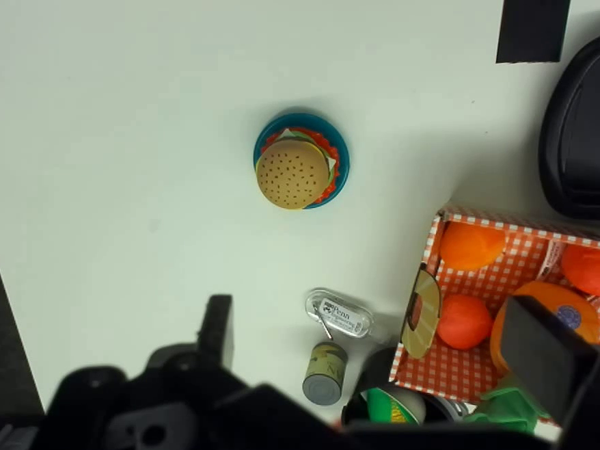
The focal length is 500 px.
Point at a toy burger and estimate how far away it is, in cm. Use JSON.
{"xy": [302, 154], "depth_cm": 45.0}
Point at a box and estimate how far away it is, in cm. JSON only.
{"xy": [454, 373], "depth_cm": 48.8}
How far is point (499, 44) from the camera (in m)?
0.429
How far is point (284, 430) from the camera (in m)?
0.086
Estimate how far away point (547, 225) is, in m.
0.455
